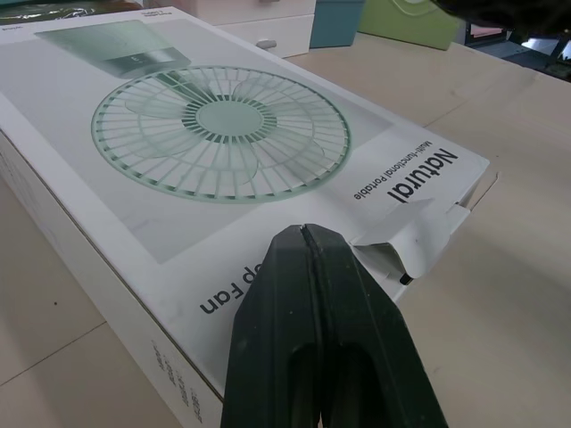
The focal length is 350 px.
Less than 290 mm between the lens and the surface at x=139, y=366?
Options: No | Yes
Yes

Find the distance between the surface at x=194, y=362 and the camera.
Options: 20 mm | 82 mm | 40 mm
82 mm

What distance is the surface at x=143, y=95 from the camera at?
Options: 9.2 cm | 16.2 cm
16.2 cm

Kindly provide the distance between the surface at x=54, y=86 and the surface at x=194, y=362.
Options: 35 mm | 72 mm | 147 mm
147 mm

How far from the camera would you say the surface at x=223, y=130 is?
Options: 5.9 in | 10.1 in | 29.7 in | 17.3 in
5.9 in

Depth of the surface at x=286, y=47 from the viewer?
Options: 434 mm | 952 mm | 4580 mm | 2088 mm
434 mm

